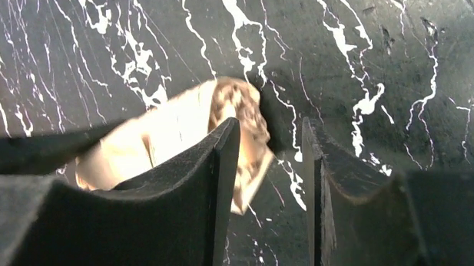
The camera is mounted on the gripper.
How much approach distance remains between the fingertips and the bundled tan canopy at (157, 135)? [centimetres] The bundled tan canopy at (157, 135): 2.9 centimetres.
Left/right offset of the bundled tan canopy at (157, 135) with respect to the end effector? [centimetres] I'd say 7.3 centimetres left.
